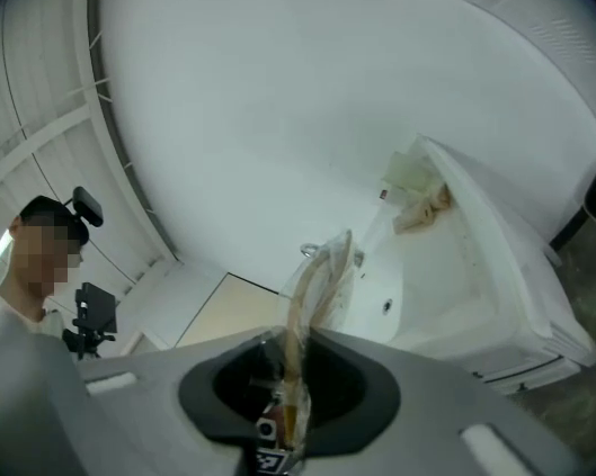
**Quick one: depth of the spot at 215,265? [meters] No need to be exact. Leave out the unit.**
1.64

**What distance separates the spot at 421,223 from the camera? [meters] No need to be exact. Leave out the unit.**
0.30

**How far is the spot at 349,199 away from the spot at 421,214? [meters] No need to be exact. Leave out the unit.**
0.32

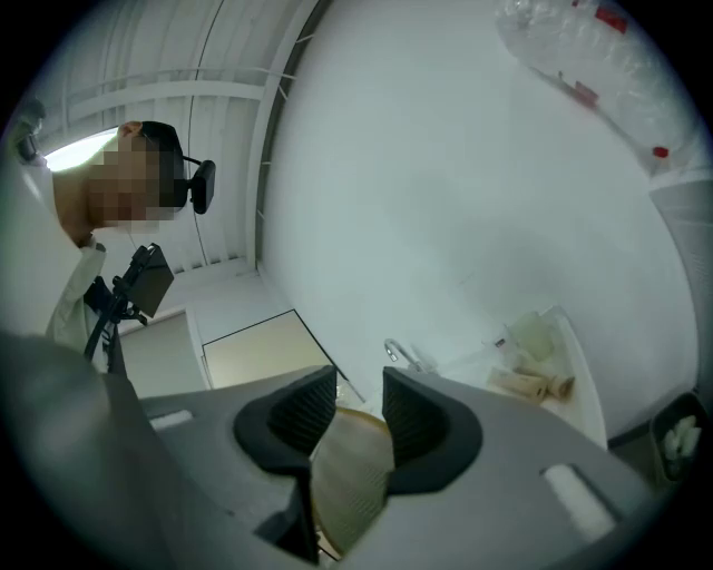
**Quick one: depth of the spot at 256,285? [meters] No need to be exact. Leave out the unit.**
1.88

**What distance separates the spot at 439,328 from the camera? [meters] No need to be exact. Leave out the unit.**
0.56

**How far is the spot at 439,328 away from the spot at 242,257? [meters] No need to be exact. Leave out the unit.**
2.39

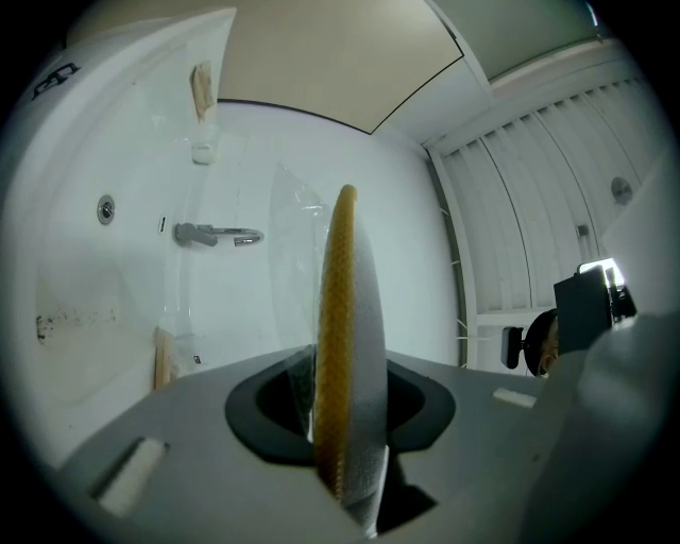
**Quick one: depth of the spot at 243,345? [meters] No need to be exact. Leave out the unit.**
0.44

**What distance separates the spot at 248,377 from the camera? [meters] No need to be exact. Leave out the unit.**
0.06

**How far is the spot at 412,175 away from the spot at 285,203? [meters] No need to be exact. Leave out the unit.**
1.24

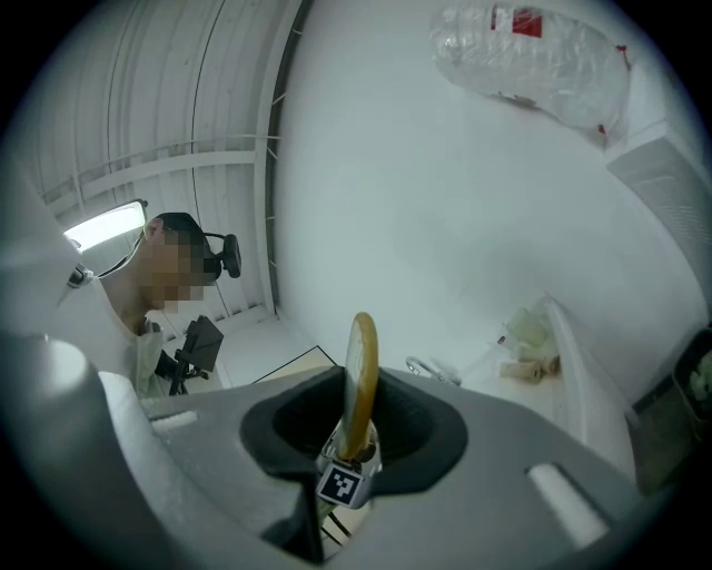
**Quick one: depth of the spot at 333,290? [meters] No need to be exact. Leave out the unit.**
1.10

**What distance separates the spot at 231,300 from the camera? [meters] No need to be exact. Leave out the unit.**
1.82

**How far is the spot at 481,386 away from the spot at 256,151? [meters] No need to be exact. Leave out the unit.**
1.99

